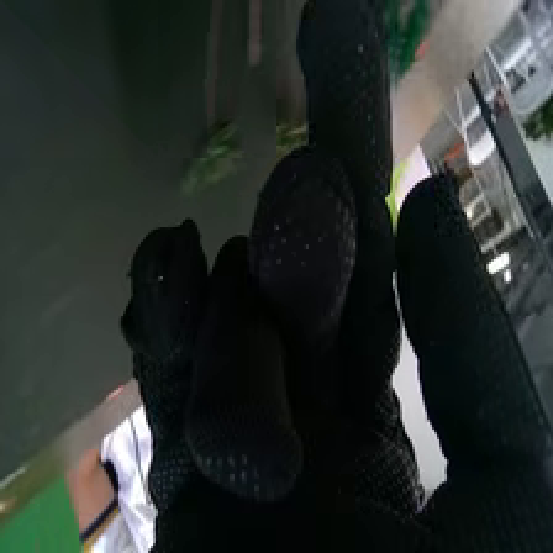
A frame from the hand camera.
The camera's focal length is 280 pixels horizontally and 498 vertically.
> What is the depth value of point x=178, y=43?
10.3 centimeters.
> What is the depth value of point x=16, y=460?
25.3 centimeters.
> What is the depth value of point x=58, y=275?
13.9 centimeters.
